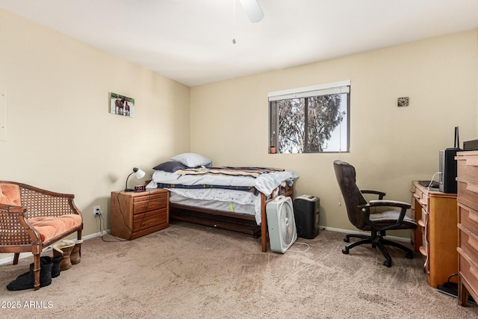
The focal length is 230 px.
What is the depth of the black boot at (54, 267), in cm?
201.1
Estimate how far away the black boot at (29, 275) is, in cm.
185.3
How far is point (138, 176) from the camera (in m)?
3.267
